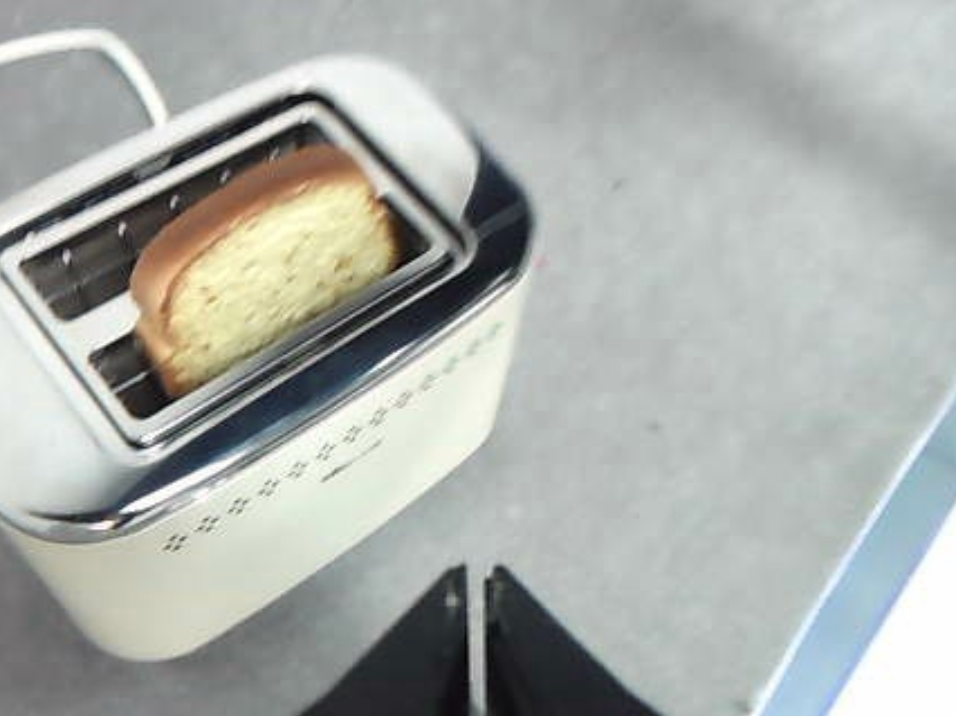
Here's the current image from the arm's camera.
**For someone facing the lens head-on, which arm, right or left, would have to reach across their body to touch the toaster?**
Left

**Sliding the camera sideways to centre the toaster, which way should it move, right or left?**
Left

